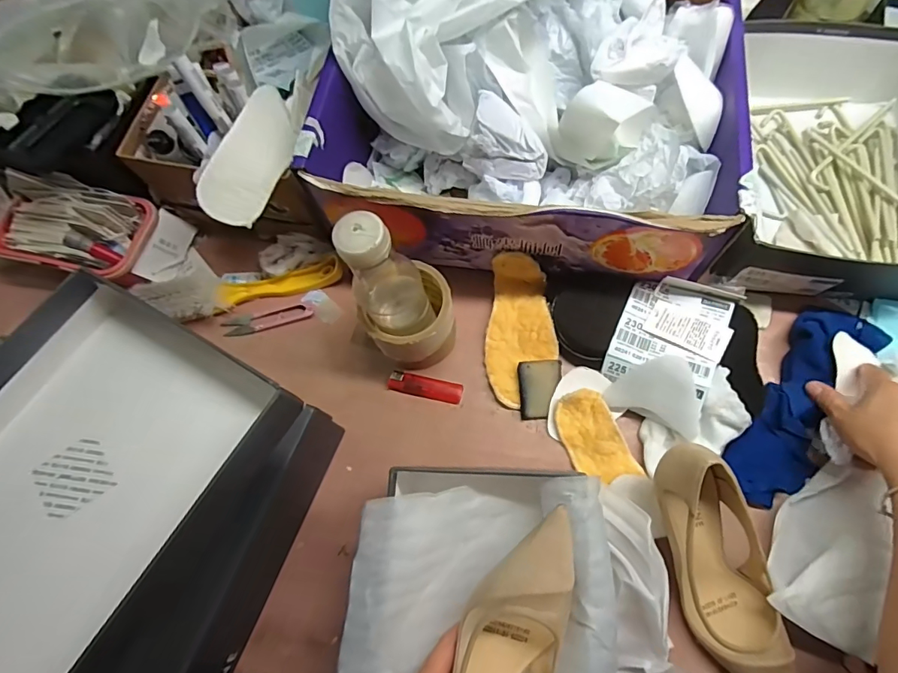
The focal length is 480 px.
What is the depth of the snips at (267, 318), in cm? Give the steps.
Edges: (225, 330), (312, 310)
Actual size: about 10.0 cm
Size in pixels = sqrt((312 - 225)^2 + (330 - 310)^2) = 89 px
Depth = focal length * actual size / size in pixels = 480 * 10.0 / 89 = 53.9 cm
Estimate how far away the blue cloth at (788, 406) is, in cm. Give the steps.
Edges: (856, 316), (748, 506)
Actual size: about 22.0 cm
Size in pixels = sqrt((856 - 748)^2 + (506 - 316)^2) = 219 px
Depth = focal length * actual size / size in pixels = 480 * 22.0 / 219 = 48.2 cm
